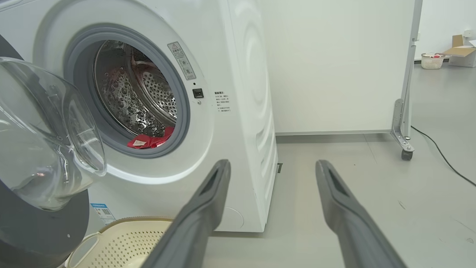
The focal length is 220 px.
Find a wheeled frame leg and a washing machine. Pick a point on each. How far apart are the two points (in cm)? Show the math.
Wheeled frame leg: at (399, 103), depth ~ 90.5 cm
Washing machine: at (154, 47), depth ~ 44.0 cm
Gap in the image plane ~ 79.8 cm
Depth gap = 90.5 - 44.0 = 46.5 cm
Distance = sqrt(gap in the image plane**2 + depth gap**2) = sqrt(79.8**2 + 46.5**2) = 92.4 cm
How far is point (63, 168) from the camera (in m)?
0.337
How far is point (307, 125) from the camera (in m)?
1.044
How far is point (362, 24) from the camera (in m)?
0.793
